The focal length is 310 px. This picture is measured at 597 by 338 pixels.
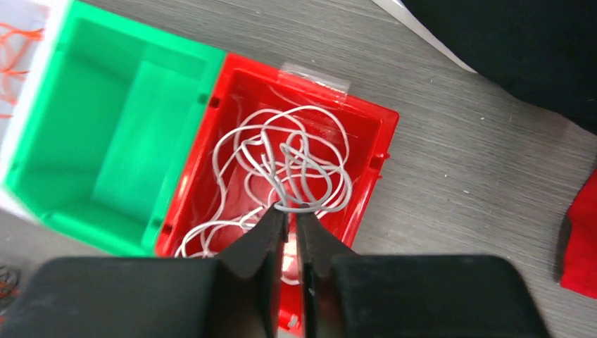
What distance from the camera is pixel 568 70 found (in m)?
0.189

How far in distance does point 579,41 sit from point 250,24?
9.54 inches

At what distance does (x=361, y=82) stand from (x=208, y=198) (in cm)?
16.4

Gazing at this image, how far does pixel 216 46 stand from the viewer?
28.2 cm

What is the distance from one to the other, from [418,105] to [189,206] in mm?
205

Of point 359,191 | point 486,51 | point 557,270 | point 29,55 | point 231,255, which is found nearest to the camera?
point 231,255

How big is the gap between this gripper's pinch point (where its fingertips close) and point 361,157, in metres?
0.078

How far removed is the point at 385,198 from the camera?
26.5cm

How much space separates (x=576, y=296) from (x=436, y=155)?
153mm

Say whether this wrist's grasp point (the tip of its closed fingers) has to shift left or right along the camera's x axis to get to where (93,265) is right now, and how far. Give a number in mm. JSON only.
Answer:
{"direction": "left", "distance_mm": 20}

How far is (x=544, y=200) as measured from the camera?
9.95 inches

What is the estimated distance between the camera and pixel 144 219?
0.281m

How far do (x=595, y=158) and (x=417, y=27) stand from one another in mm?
183

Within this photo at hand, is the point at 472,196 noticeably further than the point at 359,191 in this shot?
Yes

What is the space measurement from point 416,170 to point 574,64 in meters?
0.121

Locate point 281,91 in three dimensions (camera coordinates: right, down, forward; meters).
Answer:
(-0.009, -0.055, 0.205)

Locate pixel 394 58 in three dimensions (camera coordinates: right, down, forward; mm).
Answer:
(88, -101, 267)

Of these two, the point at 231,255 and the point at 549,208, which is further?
the point at 549,208

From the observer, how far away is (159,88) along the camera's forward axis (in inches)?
11.14

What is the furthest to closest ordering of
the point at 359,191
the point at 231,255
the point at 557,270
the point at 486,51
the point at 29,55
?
1. the point at 29,55
2. the point at 557,270
3. the point at 486,51
4. the point at 359,191
5. the point at 231,255

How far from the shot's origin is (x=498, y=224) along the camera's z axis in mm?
256

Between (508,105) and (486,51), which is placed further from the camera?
(508,105)

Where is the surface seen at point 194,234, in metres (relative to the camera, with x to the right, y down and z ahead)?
(-0.072, 0.044, 0.218)

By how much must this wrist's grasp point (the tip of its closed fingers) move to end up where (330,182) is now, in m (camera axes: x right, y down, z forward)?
(0.029, -0.011, 0.075)

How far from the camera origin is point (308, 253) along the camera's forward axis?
0.274 ft

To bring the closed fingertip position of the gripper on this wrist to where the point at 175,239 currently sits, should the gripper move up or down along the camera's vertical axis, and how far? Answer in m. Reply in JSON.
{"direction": "down", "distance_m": 0.027}

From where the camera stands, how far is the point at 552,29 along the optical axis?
201 mm
